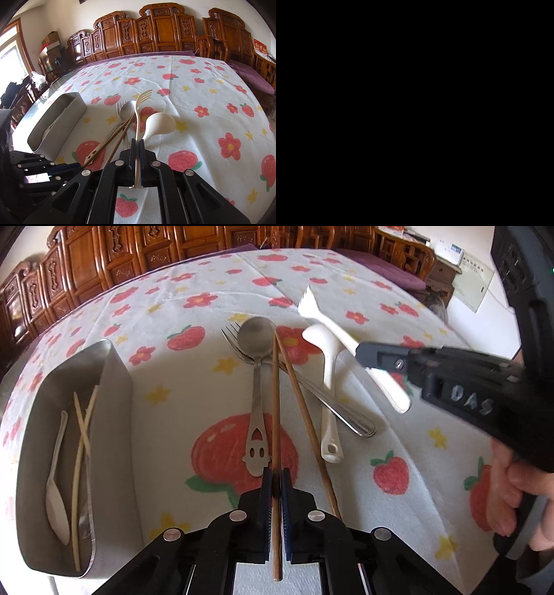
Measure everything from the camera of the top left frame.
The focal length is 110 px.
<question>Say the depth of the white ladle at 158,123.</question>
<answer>approx. 6.9 in</answer>
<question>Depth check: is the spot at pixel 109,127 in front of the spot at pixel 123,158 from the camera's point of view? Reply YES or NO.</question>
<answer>NO</answer>
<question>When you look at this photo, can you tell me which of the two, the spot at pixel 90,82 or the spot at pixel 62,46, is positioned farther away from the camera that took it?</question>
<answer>the spot at pixel 62,46</answer>
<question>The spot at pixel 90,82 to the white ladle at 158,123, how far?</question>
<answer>approx. 15.9 in</answer>
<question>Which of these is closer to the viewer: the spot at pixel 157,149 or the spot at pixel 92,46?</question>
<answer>the spot at pixel 157,149</answer>
